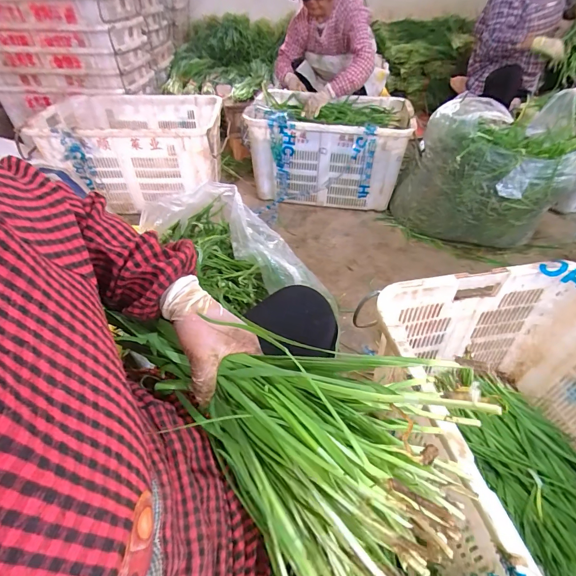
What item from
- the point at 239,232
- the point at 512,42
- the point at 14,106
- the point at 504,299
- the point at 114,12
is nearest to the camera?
the point at 504,299

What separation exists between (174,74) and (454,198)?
176.3 centimetres

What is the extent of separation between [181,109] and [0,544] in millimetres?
1686

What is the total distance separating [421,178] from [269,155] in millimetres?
605

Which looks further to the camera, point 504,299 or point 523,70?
point 523,70

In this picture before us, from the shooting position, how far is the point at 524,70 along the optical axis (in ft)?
6.079

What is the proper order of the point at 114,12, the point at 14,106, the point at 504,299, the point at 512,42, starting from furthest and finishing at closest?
the point at 512,42, the point at 14,106, the point at 114,12, the point at 504,299

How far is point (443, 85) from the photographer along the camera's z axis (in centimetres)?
226.9

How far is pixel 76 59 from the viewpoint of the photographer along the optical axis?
4.885ft

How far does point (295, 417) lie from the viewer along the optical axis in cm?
29.3

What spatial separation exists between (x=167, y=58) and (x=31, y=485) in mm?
2426

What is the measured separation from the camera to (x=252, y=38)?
95.71 inches

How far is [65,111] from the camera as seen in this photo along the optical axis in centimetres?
143.6

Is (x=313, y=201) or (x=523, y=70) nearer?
(x=313, y=201)

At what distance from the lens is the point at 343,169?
1.420 meters

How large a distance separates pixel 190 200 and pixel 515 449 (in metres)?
0.865

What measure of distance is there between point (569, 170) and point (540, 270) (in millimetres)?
567

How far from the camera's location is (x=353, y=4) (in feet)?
4.889

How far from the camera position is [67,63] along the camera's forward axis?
4.916 ft

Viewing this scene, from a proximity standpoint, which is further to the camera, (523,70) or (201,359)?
(523,70)

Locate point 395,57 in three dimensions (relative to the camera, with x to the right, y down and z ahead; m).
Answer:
(0.696, -1.494, 2.276)

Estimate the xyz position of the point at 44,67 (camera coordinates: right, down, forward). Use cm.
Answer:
(-103.1, -93.3, 150.7)

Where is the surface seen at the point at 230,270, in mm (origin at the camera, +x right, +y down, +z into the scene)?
(-147, -45, 886)
